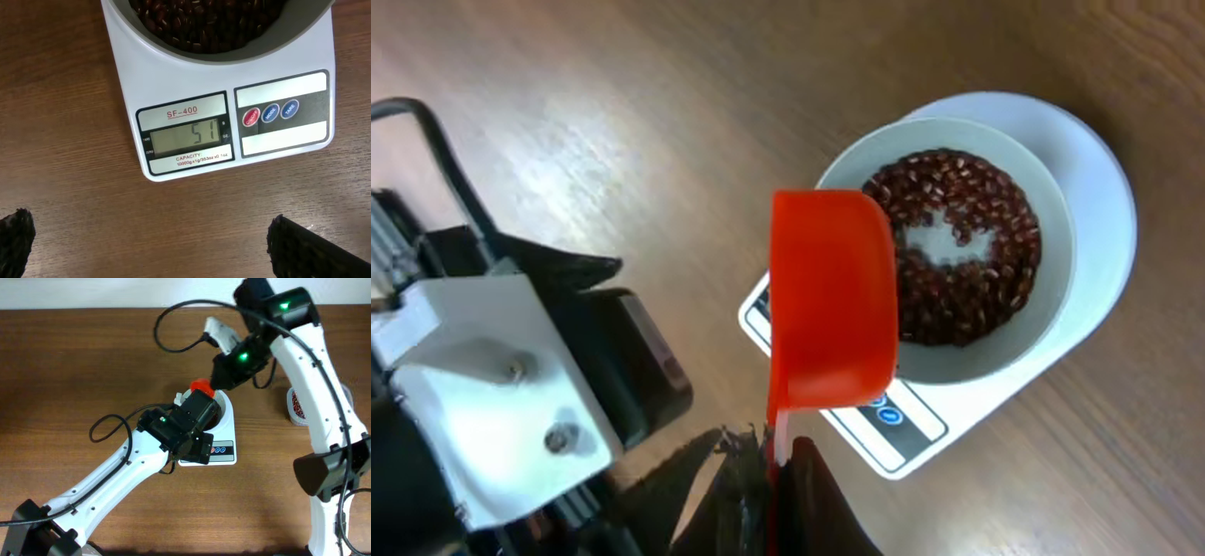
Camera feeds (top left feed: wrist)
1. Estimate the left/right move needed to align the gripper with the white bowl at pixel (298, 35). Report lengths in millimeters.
Around 68 millimeters to the right.
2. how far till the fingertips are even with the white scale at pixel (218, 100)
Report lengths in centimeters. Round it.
Roughly 11 centimeters.
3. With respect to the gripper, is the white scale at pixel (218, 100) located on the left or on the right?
For the white scale at pixel (218, 100), it's right.
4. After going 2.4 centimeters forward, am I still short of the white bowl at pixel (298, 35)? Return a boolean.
true
